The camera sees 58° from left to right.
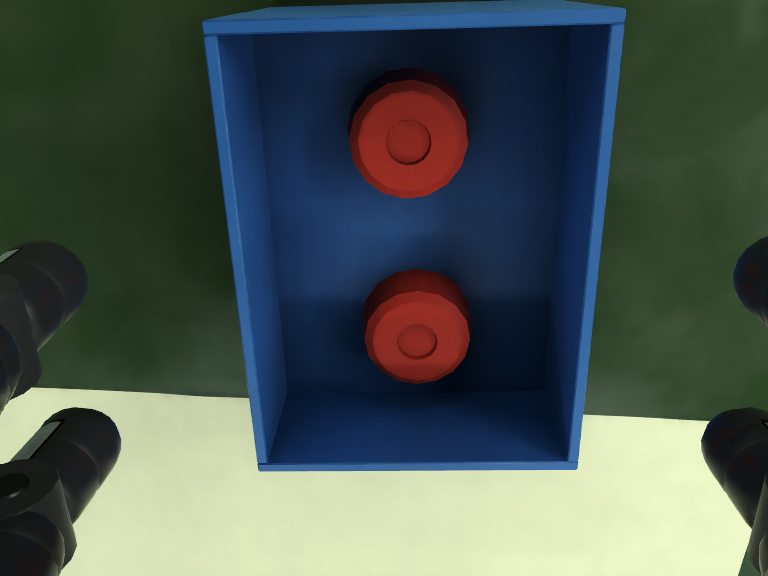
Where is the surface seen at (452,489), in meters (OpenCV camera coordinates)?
(0.029, 0.087, 0.297)

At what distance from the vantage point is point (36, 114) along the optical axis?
23.7 cm

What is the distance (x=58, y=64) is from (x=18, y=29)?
1.6cm

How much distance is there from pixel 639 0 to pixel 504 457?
147 mm

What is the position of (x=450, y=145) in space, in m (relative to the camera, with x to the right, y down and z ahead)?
(0.017, -0.037, 0.178)

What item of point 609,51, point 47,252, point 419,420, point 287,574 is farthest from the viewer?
point 287,574

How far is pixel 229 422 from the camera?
28.5cm

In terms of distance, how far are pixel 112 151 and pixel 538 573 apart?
0.254 m

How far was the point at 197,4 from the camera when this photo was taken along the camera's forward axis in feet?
0.725

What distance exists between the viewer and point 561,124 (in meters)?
0.191

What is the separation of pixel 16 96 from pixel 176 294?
8.6 cm

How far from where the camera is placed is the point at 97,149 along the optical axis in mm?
241

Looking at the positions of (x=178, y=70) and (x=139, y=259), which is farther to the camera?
(x=139, y=259)

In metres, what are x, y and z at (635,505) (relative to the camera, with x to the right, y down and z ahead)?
(0.108, 0.094, 0.298)

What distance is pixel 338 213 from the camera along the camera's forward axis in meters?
0.203

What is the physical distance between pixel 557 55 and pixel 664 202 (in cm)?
8.6

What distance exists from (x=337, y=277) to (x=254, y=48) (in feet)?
0.228

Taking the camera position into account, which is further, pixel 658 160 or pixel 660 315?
pixel 660 315

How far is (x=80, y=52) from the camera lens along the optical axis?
0.228 meters

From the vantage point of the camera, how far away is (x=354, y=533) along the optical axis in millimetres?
309

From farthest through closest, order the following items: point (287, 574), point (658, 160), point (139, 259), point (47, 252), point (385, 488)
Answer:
point (287, 574) → point (385, 488) → point (139, 259) → point (658, 160) → point (47, 252)

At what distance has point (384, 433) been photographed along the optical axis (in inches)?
8.14
